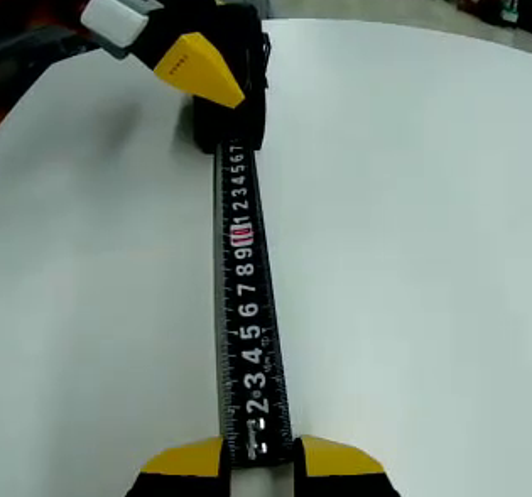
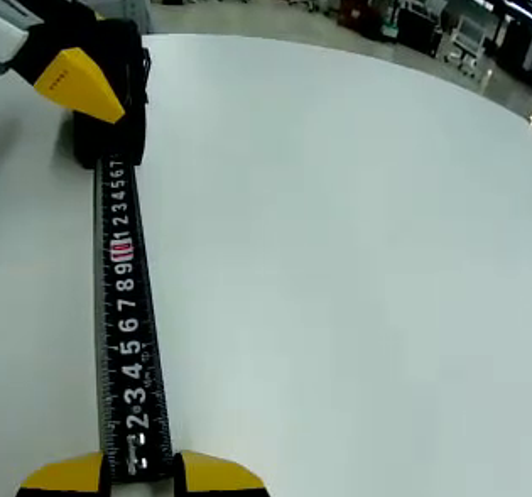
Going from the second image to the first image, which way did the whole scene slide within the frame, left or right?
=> right
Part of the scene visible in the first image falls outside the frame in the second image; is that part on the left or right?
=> left
